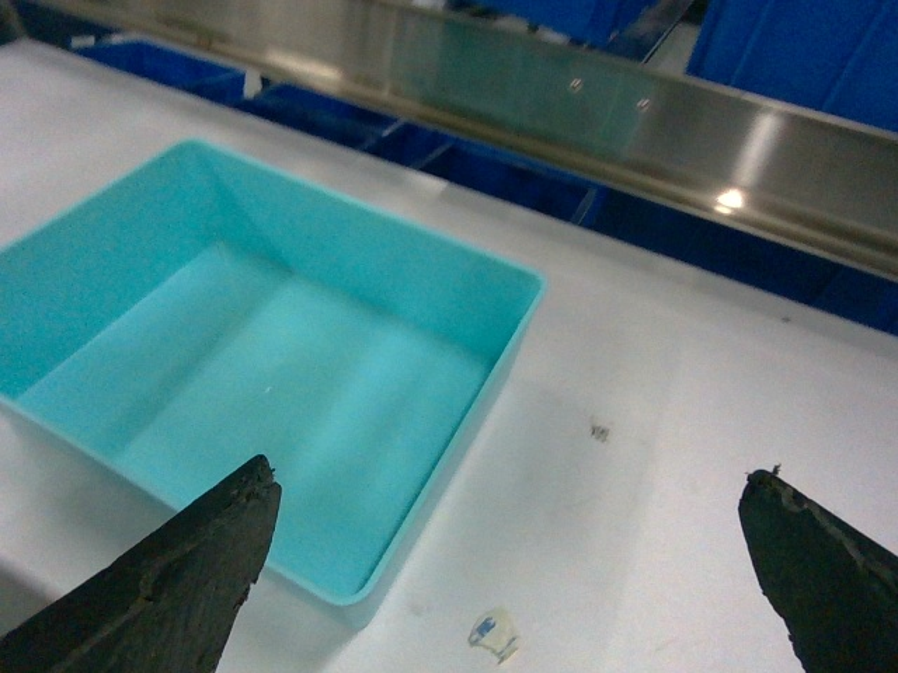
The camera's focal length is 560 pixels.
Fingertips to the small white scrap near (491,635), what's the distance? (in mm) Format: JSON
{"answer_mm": 263}
